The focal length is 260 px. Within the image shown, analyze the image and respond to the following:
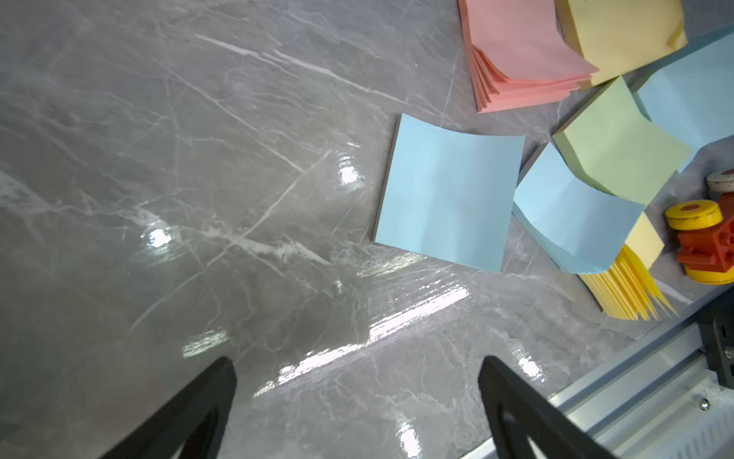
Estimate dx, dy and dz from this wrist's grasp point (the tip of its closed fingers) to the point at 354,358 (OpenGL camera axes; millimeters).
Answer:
(-3, -25, -61)

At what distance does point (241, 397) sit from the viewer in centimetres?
14.0

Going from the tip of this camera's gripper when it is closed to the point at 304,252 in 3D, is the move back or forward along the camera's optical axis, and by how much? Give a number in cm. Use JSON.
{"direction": "forward", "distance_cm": 5.5}

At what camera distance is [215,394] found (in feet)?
0.262

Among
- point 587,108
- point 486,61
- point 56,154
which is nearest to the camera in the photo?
point 56,154

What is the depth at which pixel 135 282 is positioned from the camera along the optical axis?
0.130 metres

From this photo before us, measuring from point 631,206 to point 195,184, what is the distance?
0.901 ft

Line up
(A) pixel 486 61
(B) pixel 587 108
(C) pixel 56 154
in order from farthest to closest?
1. (B) pixel 587 108
2. (A) pixel 486 61
3. (C) pixel 56 154

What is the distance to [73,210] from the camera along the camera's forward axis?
0.407ft

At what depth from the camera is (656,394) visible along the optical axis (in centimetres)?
21.9

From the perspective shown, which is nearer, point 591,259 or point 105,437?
point 105,437

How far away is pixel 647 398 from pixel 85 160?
42.4cm

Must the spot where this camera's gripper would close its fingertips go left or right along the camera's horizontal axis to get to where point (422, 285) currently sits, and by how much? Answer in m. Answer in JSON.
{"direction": "right", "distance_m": 0.042}

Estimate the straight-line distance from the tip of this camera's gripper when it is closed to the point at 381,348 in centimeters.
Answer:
7.0

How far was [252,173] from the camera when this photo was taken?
0.472 ft

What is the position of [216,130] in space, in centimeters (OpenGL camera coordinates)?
(-7.7, 4.8, -14.0)

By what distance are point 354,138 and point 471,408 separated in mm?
186

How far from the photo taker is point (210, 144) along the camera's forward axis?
0.139 metres

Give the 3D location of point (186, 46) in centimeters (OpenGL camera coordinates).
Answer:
(-9.2, 8.9, -13.7)

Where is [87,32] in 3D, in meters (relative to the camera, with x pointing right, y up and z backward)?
(-0.134, 0.089, -0.127)

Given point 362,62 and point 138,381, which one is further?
point 362,62

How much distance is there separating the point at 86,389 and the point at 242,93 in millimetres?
159

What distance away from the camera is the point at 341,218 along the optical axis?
15.6cm

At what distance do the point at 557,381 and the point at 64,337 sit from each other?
0.305 m

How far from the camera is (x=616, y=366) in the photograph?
0.209 metres

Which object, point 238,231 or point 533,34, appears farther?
point 533,34

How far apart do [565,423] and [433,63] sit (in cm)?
18.4
